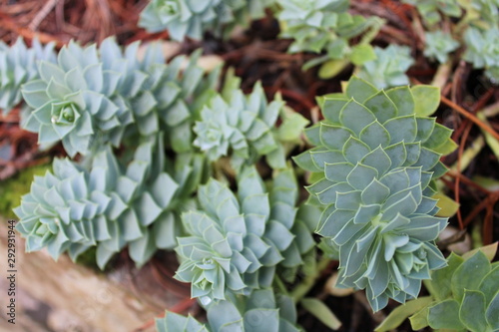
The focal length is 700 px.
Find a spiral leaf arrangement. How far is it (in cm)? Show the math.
Location: (377, 187)
Endpoints: (365, 82), (385, 305)
Span in pixels = sqrt((385 - 365)**2 + (305 - 82)**2) = 224 px
Actual span ~ 12.5 cm
Depth = focal length * actual span / span in pixels = 700 * 12.5 / 224 = 39.1 cm
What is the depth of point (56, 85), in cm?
43.8
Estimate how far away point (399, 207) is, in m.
0.37
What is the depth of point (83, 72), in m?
0.44
